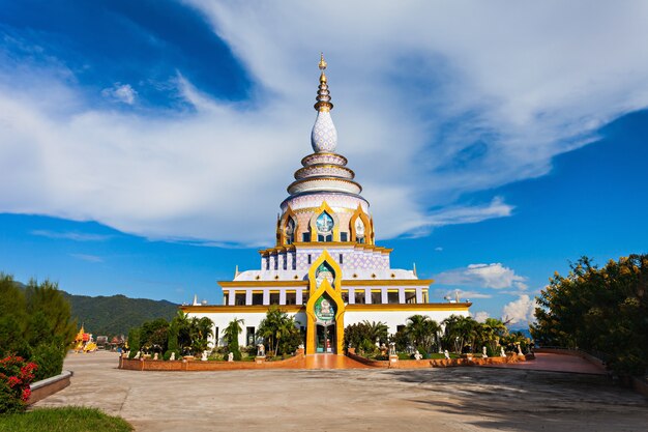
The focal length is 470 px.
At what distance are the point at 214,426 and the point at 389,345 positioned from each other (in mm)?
23831

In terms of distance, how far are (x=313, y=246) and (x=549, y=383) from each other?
28.4 metres

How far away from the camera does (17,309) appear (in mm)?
21984

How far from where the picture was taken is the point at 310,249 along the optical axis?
46531 millimetres

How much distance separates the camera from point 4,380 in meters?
12.7

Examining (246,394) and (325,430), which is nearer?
(325,430)

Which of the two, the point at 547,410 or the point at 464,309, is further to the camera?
the point at 464,309

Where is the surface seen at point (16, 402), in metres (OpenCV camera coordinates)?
(-8.42, 5.09, 12.86)

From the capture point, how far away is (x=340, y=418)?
12914 millimetres

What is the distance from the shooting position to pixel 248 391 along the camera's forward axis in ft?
61.7

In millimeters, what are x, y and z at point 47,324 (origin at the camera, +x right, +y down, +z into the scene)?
(-13095, 5140, 22250)

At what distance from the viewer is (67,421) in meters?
11.3

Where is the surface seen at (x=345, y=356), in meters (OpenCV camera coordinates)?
(1.63, 10.83, 36.19)

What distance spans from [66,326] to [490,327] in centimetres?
2770

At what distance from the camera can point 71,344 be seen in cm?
2744

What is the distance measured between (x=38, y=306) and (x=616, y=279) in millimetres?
29678

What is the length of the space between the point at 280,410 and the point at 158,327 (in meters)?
25.6

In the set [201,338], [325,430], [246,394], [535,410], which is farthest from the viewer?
[201,338]

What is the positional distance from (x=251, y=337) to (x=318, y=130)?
24919 millimetres

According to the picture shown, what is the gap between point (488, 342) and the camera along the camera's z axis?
3428 centimetres

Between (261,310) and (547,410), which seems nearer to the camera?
(547,410)

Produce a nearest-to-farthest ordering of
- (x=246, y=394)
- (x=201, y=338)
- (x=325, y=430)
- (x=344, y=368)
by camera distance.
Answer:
(x=325, y=430) → (x=246, y=394) → (x=344, y=368) → (x=201, y=338)

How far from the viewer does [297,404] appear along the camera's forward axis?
15359 mm
